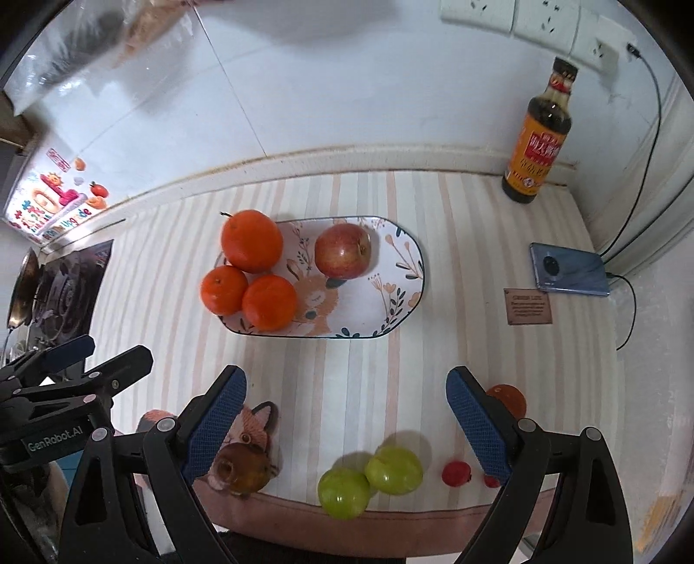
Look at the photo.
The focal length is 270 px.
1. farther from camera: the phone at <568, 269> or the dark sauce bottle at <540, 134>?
The phone.
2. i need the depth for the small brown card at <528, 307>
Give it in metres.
0.294 m.
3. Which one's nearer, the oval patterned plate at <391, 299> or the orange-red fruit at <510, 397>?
The orange-red fruit.
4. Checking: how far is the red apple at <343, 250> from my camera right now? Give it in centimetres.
28.6 cm.
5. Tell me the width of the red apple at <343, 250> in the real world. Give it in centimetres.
6.5 cm.
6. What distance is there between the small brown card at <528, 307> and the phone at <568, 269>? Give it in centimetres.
10.4 cm.
